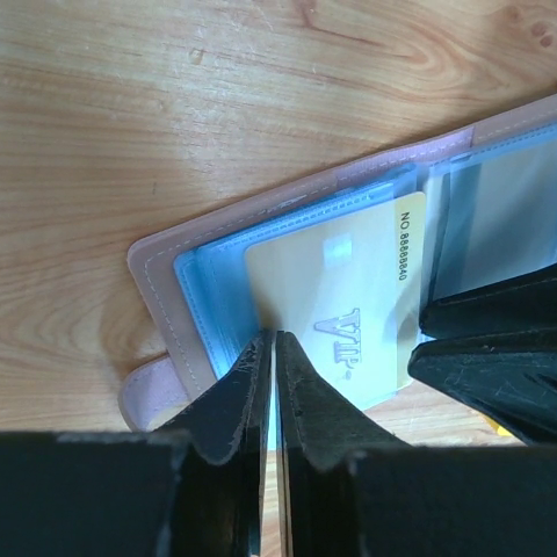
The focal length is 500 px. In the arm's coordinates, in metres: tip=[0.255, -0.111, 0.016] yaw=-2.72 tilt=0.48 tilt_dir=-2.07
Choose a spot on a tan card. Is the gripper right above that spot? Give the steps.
Tan card: pixel (334, 275)
Where the gripper would land: (259, 320)
Offset right in the image ≈ 0.019 m
Offset up in the image ≈ 0.019 m
Image right, in the arm's axes = (cos(yaw), sin(yaw)) = (cos(-2.72), sin(-2.72)) = (-0.912, -0.409)
Image up, in the arm's axes = (-sin(yaw), cos(yaw)) = (0.409, -0.912)
Move = offset right × image right + offset up × image up = 0.019 × (-0.912, -0.409) + 0.019 × (0.409, -0.912) = (-0.010, -0.025) m
New position = tip + move = (0.255, -0.111) + (-0.010, -0.025) = (0.245, -0.136) m
Length of the move = √((-0.010)² + (-0.025)²) = 0.027 m
Lined up (within 0.02 m)? 0.027 ≥ 0.02, so no
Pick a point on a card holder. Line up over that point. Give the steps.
Card holder: pixel (508, 174)
Where the gripper would land: (259, 320)
Offset right in the image ≈ 0.077 m
Offset up in the image ≈ 0.042 m
Image right, in the arm's axes = (cos(yaw), sin(yaw)) = (cos(-2.72), sin(-2.72)) = (-0.912, -0.409)
Image up, in the arm's axes = (-sin(yaw), cos(yaw)) = (0.409, -0.912)
Move = offset right × image right + offset up × image up = 0.077 × (-0.912, -0.409) + 0.042 × (0.409, -0.912) = (-0.053, -0.070) m
New position = tip + move = (0.255, -0.111) + (-0.053, -0.070) = (0.202, -0.181) m
Length of the move = √((-0.053)² + (-0.070)²) = 0.088 m
Already lined up (within 0.02 m)? 0.088 ≥ 0.02, so no
